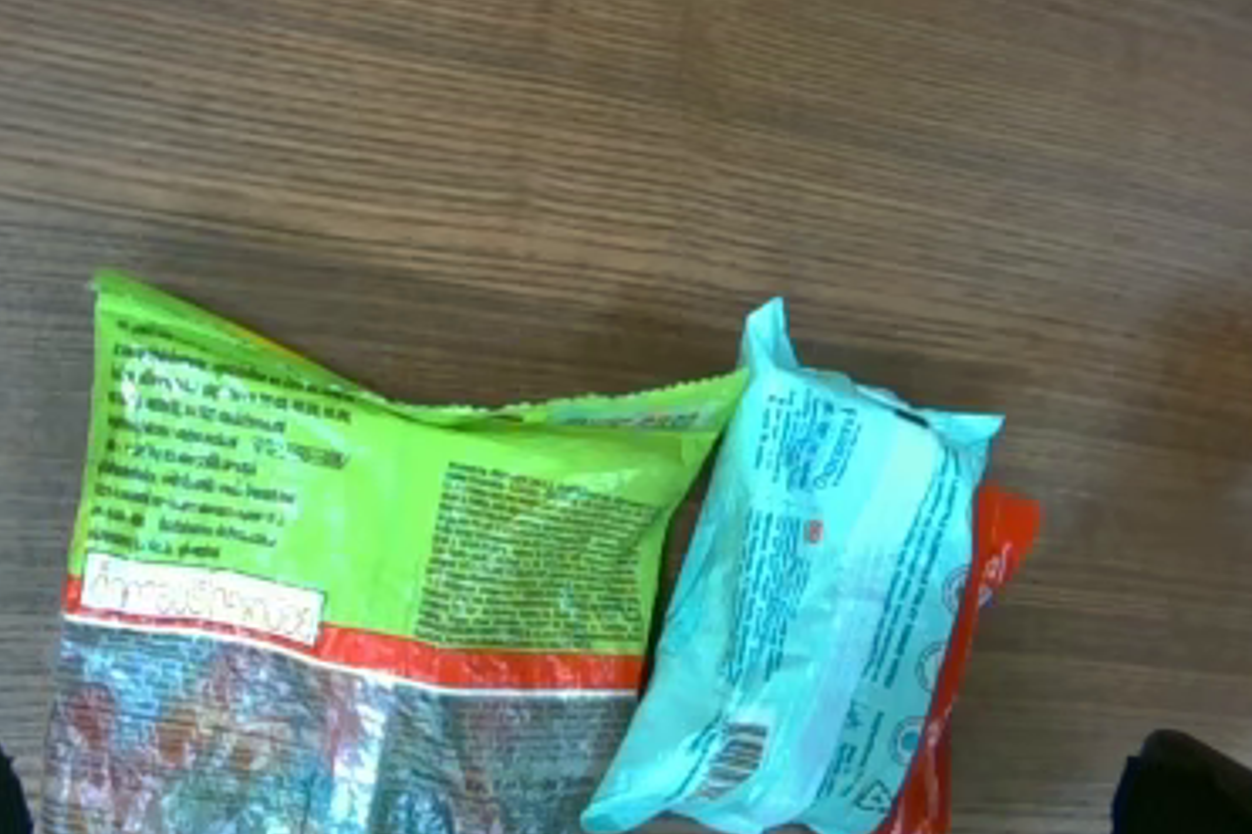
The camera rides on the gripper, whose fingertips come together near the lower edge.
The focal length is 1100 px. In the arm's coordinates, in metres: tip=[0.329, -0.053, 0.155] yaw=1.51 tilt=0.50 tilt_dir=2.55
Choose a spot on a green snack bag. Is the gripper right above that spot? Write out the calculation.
Green snack bag: at (359, 589)
Where the gripper would land: (396, 545)
Error right in the picture ~ -0.007 m
Error up in the picture ~ -0.009 m
Picture right, in the arm's axes = (cos(yaw), sin(yaw)) = (cos(1.51), sin(1.51)) = (0.061, 0.998)
Picture up, in the arm's axes = (-sin(yaw), cos(yaw)) = (-0.998, 0.061)
Move = error right * picture right + error up * picture up = -0.007 * (0.061, 0.998) + (-0.009) * (-0.998, 0.061) = (0.009, -0.008) m
New position = tip + move = (0.329, -0.053) + (0.009, -0.008) = (0.338, -0.061) m
Length of the move = sqrt(0.009**2 + (-0.008)**2) = 0.012 m
Lined up (within 0.02 m)? 0.012 < 0.02, so yes
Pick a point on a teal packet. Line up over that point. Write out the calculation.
Teal packet: at (771, 737)
Where the gripper would land: (396, 545)
Error right in the picture ~ 0.084 m
Error up in the picture ~ -0.045 m
Picture right, in the arm's axes = (cos(yaw), sin(yaw)) = (cos(1.51), sin(1.51)) = (0.061, 0.998)
Picture up, in the arm's axes = (-sin(yaw), cos(yaw)) = (-0.998, 0.061)
Move = error right * picture right + error up * picture up = 0.084 * (0.061, 0.998) + (-0.045) * (-0.998, 0.061) = (0.050, 0.081) m
New position = tip + move = (0.329, -0.053) + (0.050, 0.081) = (0.379, 0.028) m
Length of the move = sqrt(0.050**2 + 0.081**2) = 0.095 m
Lined up already (within 0.02 m)? 0.095 >= 0.02, so no
